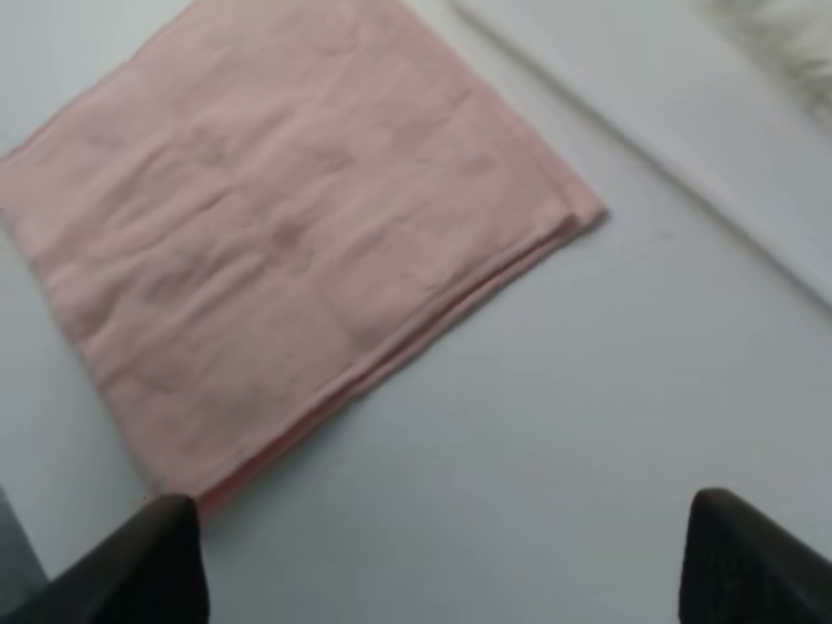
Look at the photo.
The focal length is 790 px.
* **remaining stroke from the fingertips to the pink towel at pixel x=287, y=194:** 0.26m
* **the pink towel left-right relation to gripper:** left
